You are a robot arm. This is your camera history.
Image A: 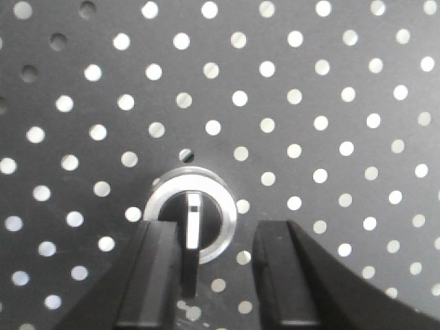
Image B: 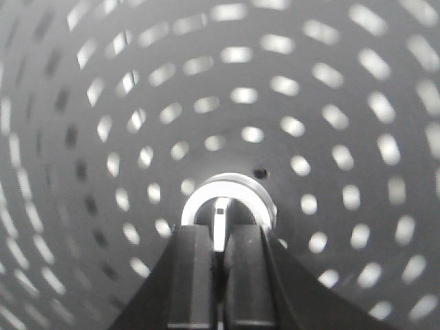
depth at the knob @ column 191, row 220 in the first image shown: 12.5 centimetres.
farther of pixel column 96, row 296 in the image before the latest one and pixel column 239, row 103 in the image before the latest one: Pixel column 239, row 103 in the image before the latest one.
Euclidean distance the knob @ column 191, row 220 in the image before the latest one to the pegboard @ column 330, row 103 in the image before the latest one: 8.9 centimetres.
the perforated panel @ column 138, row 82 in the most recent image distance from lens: 13.9 centimetres.
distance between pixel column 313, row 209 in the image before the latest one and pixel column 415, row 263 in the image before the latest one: 5.3 centimetres.
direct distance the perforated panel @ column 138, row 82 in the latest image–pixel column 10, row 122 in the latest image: 6.2 centimetres.
